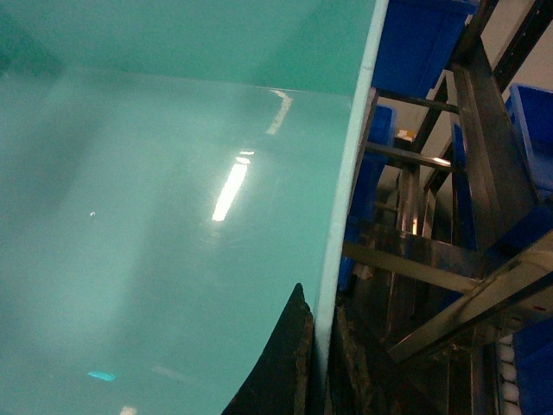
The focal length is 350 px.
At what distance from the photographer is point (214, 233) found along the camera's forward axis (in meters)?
0.198

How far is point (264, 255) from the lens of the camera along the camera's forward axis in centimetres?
18.9

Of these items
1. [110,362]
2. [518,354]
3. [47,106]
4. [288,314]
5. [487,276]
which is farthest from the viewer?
[518,354]

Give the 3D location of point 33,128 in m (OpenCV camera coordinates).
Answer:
(-0.180, -0.062, 0.248)

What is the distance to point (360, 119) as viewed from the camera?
9.5 centimetres

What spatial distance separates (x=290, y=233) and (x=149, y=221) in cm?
8.5

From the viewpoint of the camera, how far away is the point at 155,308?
18.6 centimetres

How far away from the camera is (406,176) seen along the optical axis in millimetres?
1116

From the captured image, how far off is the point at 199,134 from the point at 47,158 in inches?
4.30

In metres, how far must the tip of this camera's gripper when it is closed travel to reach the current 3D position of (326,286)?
0.017

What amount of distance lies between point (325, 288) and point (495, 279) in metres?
0.353

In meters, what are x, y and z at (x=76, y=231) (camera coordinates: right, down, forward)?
(-0.126, 0.011, 0.210)

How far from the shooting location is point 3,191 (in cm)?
22.6

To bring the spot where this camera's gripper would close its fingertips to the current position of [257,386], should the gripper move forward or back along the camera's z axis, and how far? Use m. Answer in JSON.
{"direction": "back", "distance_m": 0.037}

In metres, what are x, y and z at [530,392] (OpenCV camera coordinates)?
(0.399, 0.289, 0.561)

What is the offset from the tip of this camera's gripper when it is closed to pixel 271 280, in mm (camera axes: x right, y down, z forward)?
(-15, 12, 82)

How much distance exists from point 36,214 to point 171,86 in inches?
4.73

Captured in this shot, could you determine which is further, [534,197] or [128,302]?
[534,197]

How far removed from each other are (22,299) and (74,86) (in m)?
0.158

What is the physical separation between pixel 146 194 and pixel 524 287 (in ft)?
1.170

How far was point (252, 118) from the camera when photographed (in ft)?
0.719

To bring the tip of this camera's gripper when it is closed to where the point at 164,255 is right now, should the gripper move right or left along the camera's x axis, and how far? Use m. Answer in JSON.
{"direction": "left", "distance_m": 0.077}

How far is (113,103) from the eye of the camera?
0.245 meters

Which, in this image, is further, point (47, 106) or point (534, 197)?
point (534, 197)

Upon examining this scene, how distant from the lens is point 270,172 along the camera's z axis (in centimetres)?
20.5

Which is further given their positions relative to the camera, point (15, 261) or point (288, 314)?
point (15, 261)

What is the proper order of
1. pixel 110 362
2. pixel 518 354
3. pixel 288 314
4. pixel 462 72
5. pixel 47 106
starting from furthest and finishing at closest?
pixel 462 72 → pixel 518 354 → pixel 47 106 → pixel 110 362 → pixel 288 314
